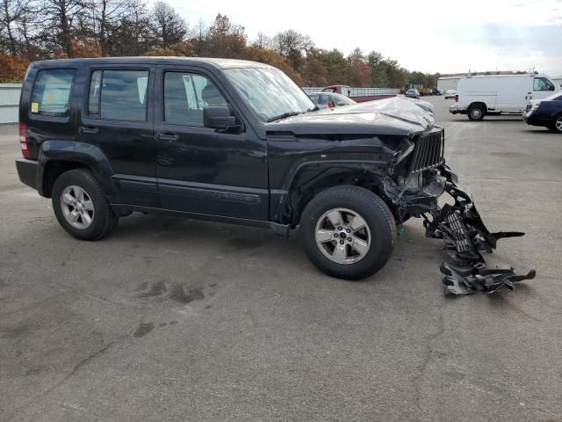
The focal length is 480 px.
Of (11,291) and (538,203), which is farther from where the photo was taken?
(538,203)

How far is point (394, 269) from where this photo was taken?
15.0ft

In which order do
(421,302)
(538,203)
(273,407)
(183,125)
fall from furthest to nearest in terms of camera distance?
(538,203) → (183,125) → (421,302) → (273,407)

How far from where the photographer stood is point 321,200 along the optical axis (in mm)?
4273

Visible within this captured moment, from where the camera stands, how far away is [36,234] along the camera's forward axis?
229 inches

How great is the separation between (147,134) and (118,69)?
82 centimetres

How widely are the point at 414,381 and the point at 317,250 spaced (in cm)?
172

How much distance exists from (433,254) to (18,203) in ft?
20.1

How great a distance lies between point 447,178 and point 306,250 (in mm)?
1919

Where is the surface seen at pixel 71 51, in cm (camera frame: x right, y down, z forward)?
(-1468, -1117, 3388)

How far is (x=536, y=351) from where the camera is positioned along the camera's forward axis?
10.3ft

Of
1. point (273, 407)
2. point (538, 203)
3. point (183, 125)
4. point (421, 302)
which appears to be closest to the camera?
point (273, 407)

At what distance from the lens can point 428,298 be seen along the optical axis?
397cm

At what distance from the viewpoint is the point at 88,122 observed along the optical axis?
5.18 meters

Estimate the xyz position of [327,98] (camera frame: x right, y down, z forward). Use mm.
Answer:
(1671, -3983, 17188)

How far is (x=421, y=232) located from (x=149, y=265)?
311 cm

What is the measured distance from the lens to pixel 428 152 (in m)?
4.71

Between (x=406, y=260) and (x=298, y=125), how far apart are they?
5.69ft

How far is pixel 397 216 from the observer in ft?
14.6

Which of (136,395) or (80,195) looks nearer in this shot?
(136,395)

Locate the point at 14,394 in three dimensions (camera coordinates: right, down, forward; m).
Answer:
(-1.53, 1.05, 2.77)

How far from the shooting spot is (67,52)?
33906 millimetres

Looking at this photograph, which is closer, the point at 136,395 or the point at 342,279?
the point at 136,395
